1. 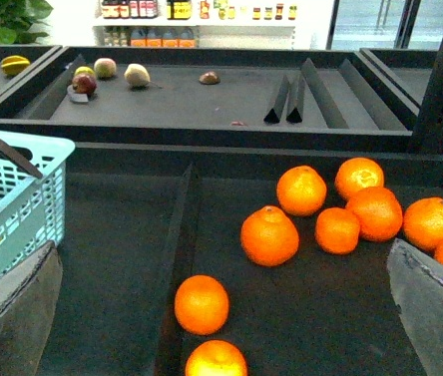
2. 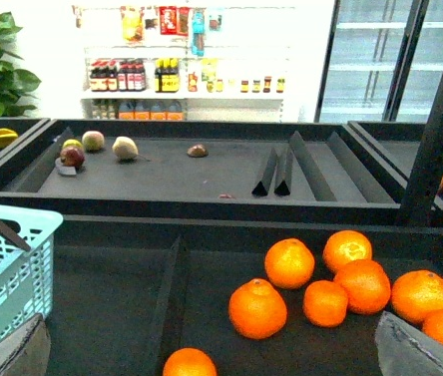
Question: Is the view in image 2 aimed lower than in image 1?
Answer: no

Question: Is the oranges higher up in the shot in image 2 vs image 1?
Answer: no

